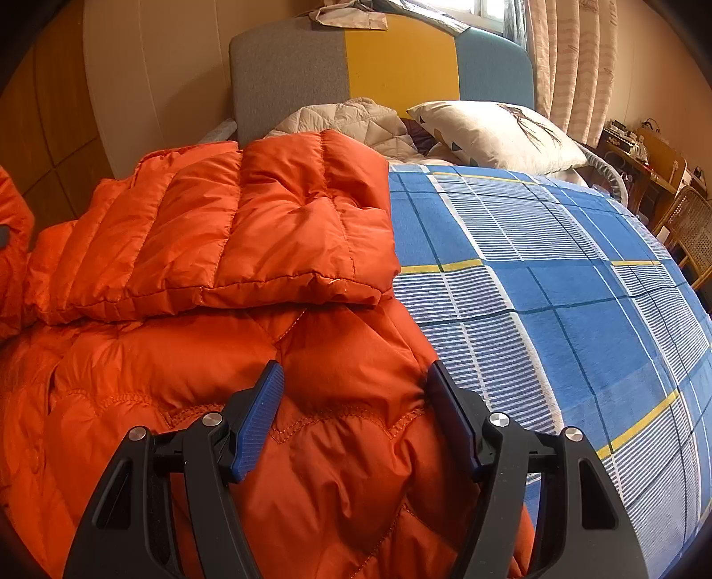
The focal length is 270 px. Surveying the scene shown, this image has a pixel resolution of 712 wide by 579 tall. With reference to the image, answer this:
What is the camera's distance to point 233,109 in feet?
2.205

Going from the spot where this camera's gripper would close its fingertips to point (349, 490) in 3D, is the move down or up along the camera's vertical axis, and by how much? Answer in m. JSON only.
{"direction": "down", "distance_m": 0.034}

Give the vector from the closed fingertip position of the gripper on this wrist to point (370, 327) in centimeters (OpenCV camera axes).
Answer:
(0.6, -2.3, 0.1)

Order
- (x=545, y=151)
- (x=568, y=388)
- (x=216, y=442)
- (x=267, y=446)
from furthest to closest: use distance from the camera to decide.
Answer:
(x=545, y=151) → (x=568, y=388) → (x=267, y=446) → (x=216, y=442)

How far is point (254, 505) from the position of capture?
7.4 centimetres

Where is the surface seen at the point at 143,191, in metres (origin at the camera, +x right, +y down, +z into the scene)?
(-0.182, -0.092, 0.169)

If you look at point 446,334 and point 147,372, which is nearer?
point 147,372

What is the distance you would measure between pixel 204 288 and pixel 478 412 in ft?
0.420

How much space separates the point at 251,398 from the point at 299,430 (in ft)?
0.089

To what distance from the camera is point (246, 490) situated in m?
0.077

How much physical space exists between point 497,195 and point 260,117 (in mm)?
787

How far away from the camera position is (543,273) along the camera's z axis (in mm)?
188

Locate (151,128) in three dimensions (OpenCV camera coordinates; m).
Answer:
(-1.003, -0.836, 0.862)

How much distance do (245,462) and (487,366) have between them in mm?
130

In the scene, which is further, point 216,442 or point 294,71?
point 294,71

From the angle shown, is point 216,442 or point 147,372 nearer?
point 216,442

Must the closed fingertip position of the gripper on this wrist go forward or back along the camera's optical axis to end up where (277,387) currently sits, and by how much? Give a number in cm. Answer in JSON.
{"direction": "back", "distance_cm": 2.4}

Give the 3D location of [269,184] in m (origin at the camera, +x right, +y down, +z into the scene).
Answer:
(-0.059, -0.079, 0.171)

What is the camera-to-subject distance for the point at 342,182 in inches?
7.14

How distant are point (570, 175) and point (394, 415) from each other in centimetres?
94.1

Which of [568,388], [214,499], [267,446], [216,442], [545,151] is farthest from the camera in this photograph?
[545,151]

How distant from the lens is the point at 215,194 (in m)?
0.162

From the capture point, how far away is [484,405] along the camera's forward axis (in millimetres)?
82

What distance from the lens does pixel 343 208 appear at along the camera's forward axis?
0.546 ft

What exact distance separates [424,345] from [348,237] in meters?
0.068

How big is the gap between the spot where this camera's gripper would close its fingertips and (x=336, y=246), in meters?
0.063

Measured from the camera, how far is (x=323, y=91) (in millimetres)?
676
